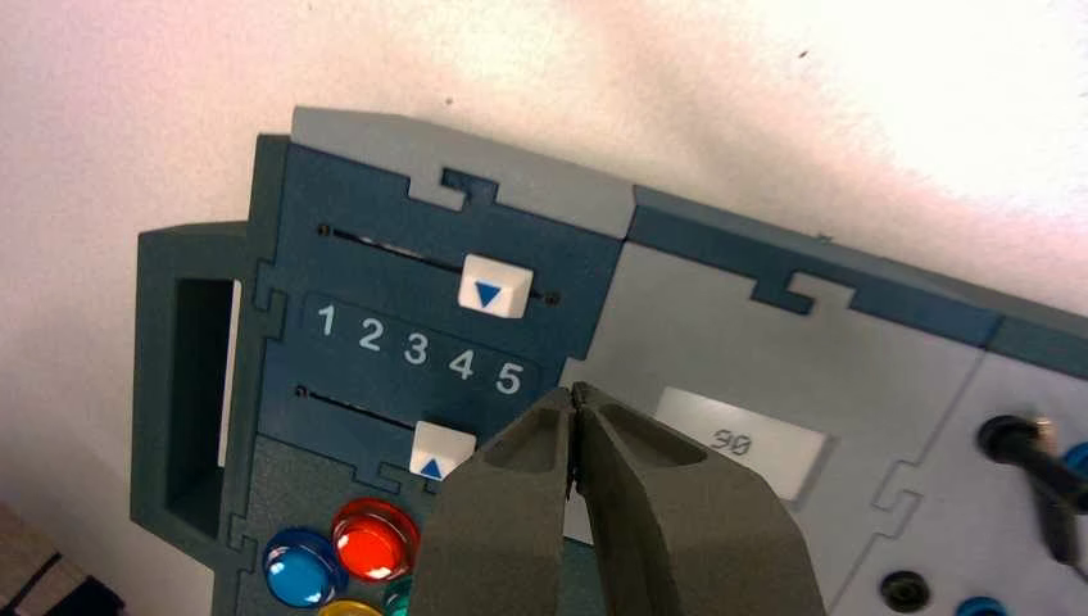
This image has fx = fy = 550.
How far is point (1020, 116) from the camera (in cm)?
20.3
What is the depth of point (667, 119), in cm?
22.2
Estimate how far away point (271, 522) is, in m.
0.197
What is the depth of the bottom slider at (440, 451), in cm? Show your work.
Actual size ~ 1.5 cm
Edges: (434, 478), (447, 427)
Size in pixels = sqrt((447 - 434)**2 + (478 - 427)**2) = 53 px
Depth = focal length * actual size / size in pixels = 550 * 1.5 / 53 = 15.6 cm
